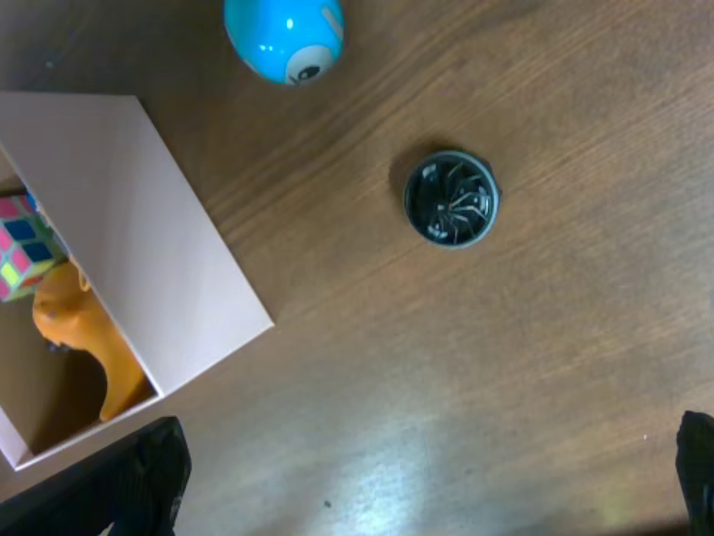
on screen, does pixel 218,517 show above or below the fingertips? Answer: below
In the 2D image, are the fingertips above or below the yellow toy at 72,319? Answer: below
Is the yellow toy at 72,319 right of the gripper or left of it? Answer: left
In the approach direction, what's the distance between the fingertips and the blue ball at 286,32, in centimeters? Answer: 18.5 cm
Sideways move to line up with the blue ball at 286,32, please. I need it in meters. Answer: left by 0.065 m
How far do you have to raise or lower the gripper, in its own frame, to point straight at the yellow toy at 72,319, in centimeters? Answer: down by 8.9 cm
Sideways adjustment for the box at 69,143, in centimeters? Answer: left by 20.1 cm
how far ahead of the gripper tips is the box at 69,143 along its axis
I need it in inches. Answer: 8.0 in
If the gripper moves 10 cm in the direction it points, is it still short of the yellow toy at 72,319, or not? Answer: yes
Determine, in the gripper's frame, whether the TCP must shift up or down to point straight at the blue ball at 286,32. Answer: up
